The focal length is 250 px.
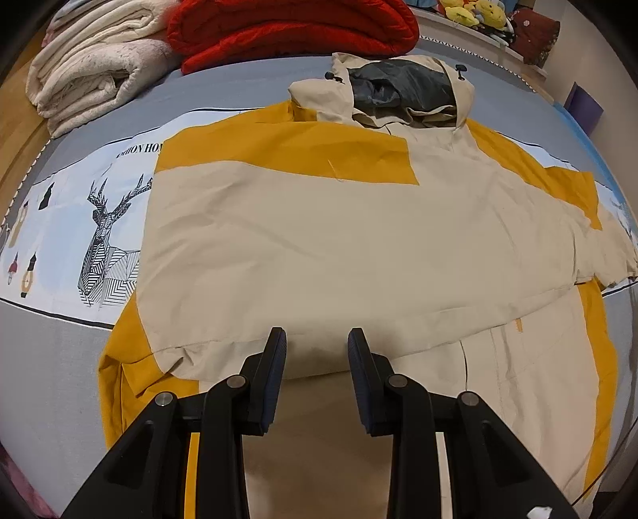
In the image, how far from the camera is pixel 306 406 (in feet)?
0.48

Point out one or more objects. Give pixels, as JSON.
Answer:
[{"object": "deer", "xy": [104, 255]}, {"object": "bed", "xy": [52, 359]}, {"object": "red blanket", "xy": [290, 28]}]

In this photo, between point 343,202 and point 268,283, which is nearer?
point 268,283

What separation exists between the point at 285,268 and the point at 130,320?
13.2cm

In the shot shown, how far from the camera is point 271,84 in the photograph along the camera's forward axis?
12.93 inches

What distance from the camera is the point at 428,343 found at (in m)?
0.16

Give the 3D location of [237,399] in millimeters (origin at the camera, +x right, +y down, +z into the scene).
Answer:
(-26, 42, 70)

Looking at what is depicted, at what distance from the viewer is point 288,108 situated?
0.28 m

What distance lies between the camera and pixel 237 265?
0.18 m

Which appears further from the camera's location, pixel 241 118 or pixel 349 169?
pixel 241 118

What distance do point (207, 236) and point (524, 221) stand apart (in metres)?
0.35

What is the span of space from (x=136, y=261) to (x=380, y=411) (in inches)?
9.81

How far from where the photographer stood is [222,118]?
285 millimetres

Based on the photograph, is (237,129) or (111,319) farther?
(237,129)

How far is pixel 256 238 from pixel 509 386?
0.25 meters

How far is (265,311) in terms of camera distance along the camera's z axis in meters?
0.17

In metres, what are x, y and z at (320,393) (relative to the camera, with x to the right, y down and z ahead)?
(0.002, 0.081, 0.150)

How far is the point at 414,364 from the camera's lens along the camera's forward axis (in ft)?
0.52
